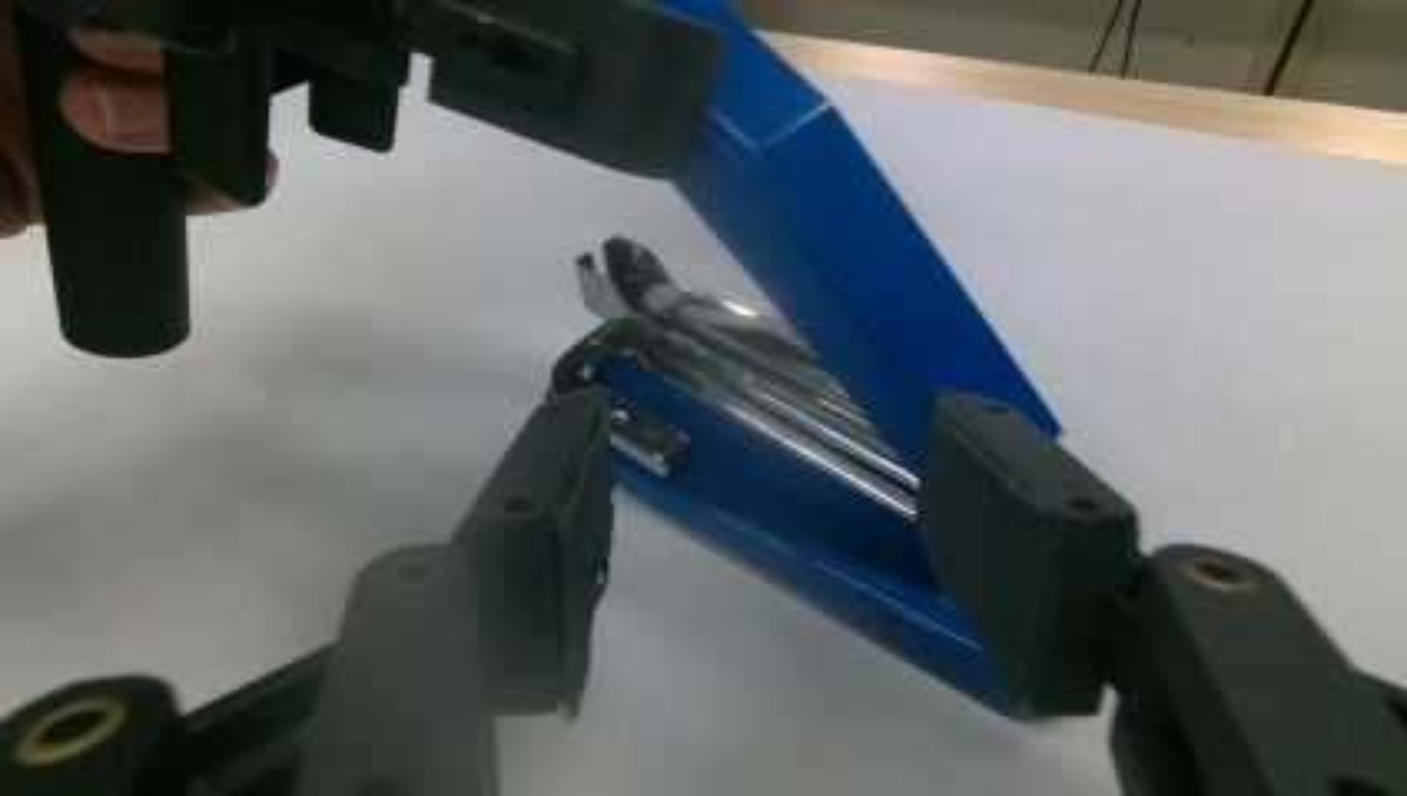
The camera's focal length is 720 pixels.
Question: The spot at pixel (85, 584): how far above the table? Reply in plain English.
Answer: It's 0.0 cm up.

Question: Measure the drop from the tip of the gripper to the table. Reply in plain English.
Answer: The tips are 4.9 cm up.

